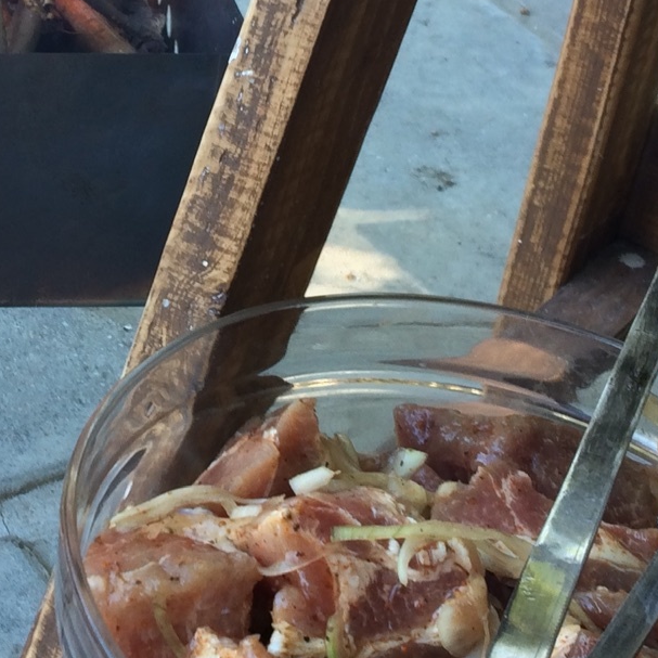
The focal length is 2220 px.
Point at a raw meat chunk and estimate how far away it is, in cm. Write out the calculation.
Pixel: (167, 595)
Edges: (93, 595), (252, 595)
Size in the image = 252 − 93 = 159 px
Actual size ≈ 5.0 cm
Depth = focal length × actual size / size in the image = 2220 × 5.0 / 159 = 69.8 cm
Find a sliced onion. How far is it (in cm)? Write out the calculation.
Pixel: (169, 504)
Edges: (110, 519), (231, 493)
Size in the image = √((231 − 110)² + (519 − 493)²) = 124 px
Actual size ≈ 4.2 cm
Depth = focal length × actual size / size in the image = 2220 × 4.2 / 124 = 75.2 cm
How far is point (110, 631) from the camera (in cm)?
68.4
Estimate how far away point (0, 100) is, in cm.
110.8
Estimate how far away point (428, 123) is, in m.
2.03
